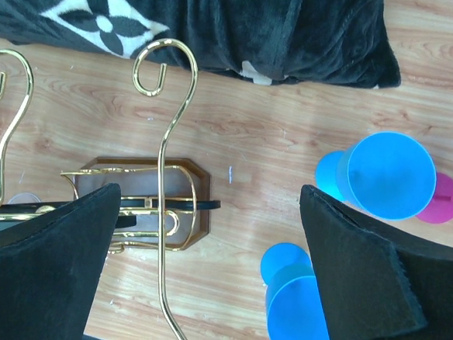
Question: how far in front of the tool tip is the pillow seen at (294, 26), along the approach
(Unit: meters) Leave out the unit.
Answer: 0.188

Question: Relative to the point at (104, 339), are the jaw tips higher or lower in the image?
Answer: higher

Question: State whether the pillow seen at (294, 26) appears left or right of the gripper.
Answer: right

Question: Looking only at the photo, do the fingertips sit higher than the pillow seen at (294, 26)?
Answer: no

